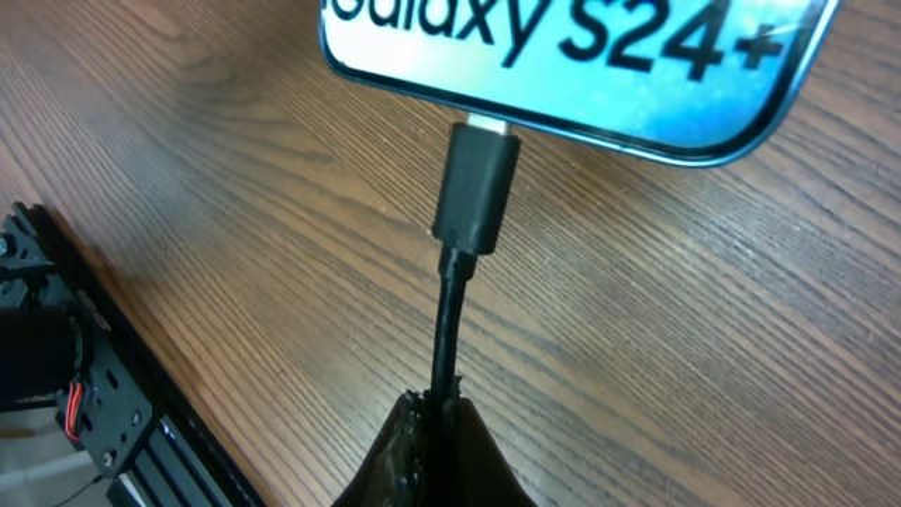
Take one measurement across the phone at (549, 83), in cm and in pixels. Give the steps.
Actual size ≈ 6.0 cm
Edge pixels: (365, 83), (800, 83)
Size in the image = 800 − 365 = 435 px
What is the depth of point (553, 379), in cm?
23.1
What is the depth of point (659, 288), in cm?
21.5
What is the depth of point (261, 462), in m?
0.30
